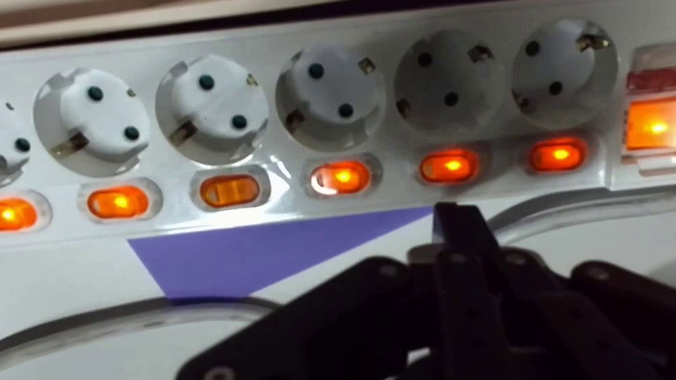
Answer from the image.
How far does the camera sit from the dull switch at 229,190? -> Roughly 7.6 inches.
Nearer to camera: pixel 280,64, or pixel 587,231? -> Pixel 280,64.
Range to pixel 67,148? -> Roughly 7.7 inches.
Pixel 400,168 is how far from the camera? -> Roughly 7.5 inches.
